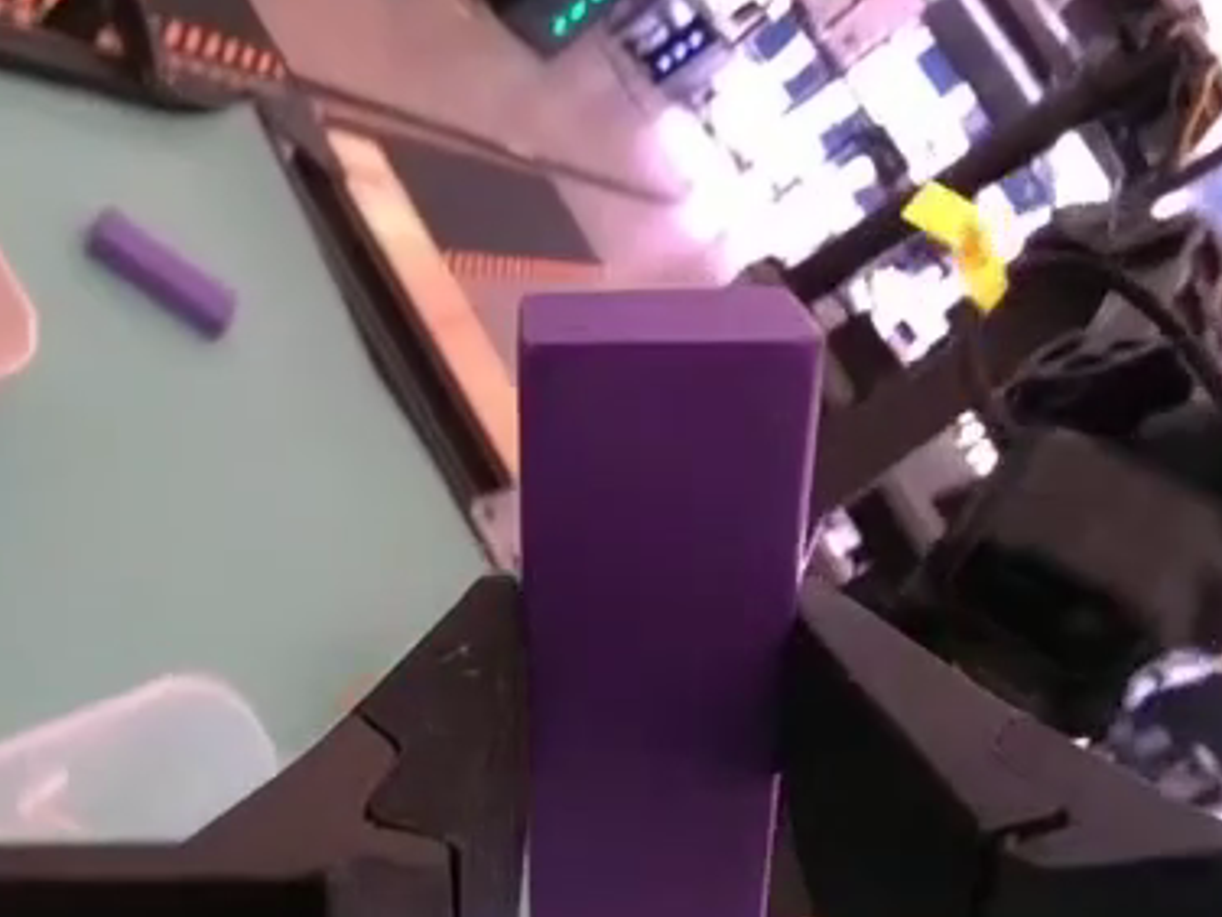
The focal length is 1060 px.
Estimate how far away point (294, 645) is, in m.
0.459
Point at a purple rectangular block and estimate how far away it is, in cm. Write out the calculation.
Position in the image: (193, 294)
Endpoints: (91, 224), (230, 320)
Size in the image = √((230 − 91)² + (320 − 224)²) = 169 px
Physical size ≈ 7.6 cm
Distance = focal length × physical size ÷ size in the image = 1060 × 7.6 ÷ 169 = 47.7 cm
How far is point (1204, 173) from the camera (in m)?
0.785
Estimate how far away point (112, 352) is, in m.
0.467
